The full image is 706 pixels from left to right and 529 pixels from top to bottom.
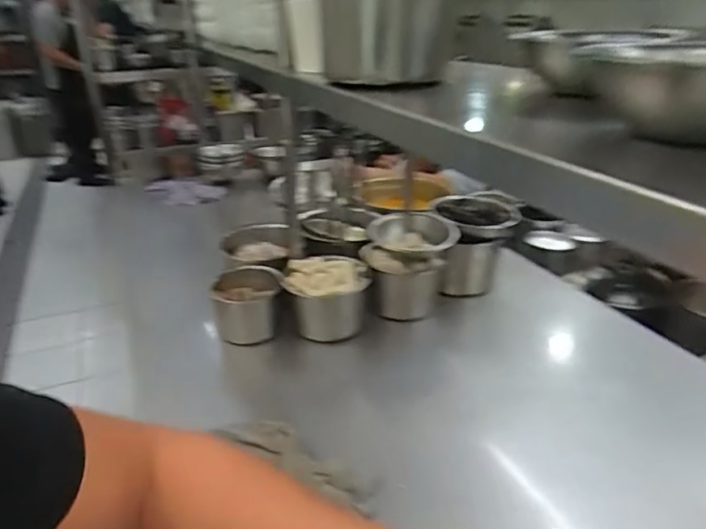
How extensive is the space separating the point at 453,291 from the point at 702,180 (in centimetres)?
69.6

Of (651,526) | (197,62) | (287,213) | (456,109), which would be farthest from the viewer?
(197,62)

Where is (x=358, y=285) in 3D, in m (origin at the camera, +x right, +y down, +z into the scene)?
(0.008, 0.038, 0.895)

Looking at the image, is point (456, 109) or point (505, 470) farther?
point (505, 470)

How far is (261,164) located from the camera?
5.627 ft

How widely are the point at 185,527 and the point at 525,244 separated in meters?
1.31

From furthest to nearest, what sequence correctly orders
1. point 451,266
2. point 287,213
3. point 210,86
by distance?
point 210,86
point 287,213
point 451,266

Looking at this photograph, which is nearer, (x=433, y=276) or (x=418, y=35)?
(x=418, y=35)

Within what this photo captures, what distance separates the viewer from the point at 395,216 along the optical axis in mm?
1028

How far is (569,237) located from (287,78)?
1049 millimetres

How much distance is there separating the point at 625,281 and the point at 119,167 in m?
1.92

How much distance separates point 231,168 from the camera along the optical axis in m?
1.58

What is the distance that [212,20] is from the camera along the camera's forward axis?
1177 millimetres

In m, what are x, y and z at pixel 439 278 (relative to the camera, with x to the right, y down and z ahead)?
(0.173, 0.029, 1.043)

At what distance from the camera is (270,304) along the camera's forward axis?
0.88 m

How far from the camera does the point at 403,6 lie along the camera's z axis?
0.63 m

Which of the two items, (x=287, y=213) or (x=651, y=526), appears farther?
(x=287, y=213)

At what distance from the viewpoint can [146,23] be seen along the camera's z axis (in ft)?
6.70

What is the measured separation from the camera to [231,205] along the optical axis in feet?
5.03

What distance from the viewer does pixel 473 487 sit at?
864 millimetres

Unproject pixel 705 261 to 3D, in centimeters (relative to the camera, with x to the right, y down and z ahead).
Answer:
(106.6, -0.9, 162.9)

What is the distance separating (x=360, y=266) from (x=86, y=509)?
0.70 metres

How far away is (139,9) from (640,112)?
215.9cm
